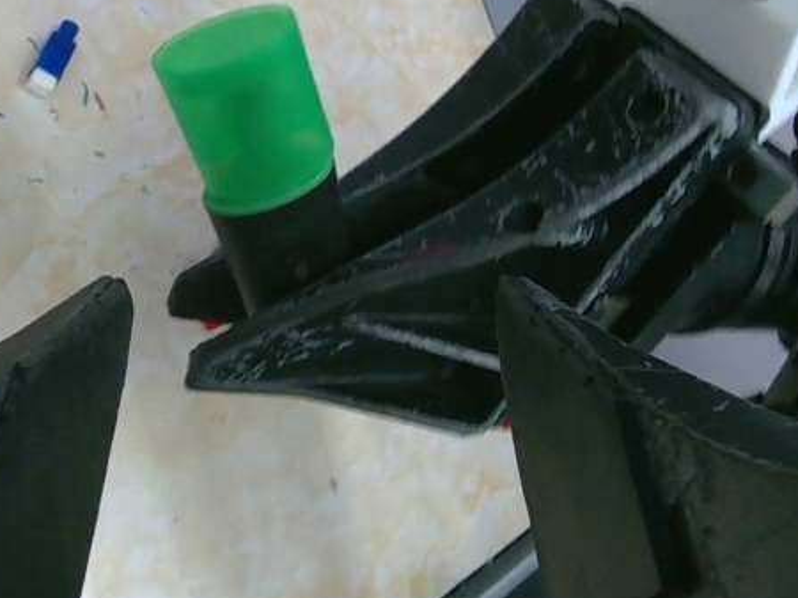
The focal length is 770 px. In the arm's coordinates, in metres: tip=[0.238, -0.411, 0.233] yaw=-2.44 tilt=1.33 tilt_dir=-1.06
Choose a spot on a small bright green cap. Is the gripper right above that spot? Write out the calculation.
Small bright green cap: at (234, 64)
Spot straight below the gripper: (254, 318)
Error right in the image ≈ -0.032 m
Error up in the image ≈ 0.031 m
Image right, in the arm's axes = (cos(yaw), sin(yaw)) = (cos(-2.44), sin(-2.44)) = (-0.764, -0.645)
Image up, in the arm's axes = (-sin(yaw), cos(yaw)) = (0.645, -0.764)
Move = error right × image right + error up × image up = -0.032 × (-0.764, -0.645) + 0.031 × (0.645, -0.764) = (0.044, -0.003) m
New position = tip + move = (0.238, -0.411) + (0.044, -0.003) = (0.282, -0.414) m
Distance to move = √(0.044² + (-0.003)²) = 0.044 m
Lined up (within 0.02 m)? 0.044 ≥ 0.02, so no
